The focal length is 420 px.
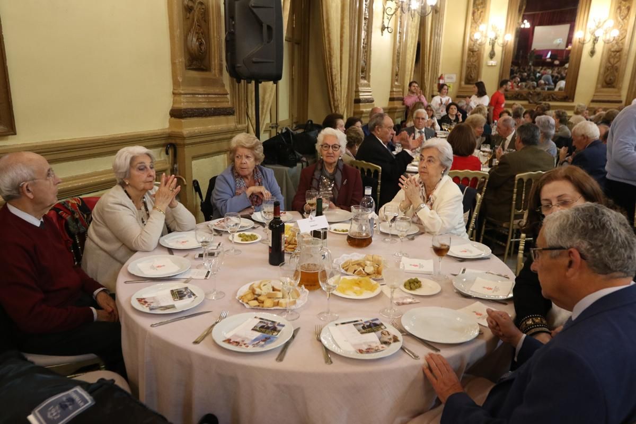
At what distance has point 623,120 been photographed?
3.49 meters

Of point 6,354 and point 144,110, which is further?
point 144,110

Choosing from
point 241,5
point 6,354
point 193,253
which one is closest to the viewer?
point 6,354

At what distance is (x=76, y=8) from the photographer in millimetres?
2686

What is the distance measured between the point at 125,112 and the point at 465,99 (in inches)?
372

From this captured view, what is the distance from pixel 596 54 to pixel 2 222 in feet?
39.0

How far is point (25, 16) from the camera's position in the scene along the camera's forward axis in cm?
241

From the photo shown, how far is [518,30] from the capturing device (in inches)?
422

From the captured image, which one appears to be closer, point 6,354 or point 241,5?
point 6,354

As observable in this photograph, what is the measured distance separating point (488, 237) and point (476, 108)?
3236mm

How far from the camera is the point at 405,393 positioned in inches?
49.6

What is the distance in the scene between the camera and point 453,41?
1165cm

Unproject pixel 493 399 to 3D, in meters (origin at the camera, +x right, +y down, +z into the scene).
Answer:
(0.52, 0.55, 1.24)

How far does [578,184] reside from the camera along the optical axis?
175 cm

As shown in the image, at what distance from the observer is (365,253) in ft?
6.79

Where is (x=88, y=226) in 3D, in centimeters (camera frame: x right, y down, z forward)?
(-132, 8, 241)

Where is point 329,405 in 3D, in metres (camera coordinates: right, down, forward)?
(0.03, 0.55, 1.20)

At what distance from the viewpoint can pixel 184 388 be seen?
135cm

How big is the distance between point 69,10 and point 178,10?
98 cm

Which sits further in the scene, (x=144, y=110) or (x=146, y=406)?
(x=144, y=110)

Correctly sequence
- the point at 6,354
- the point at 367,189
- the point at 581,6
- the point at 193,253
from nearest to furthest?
the point at 6,354 → the point at 193,253 → the point at 367,189 → the point at 581,6

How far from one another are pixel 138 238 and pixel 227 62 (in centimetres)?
253

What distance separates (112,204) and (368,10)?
617 centimetres
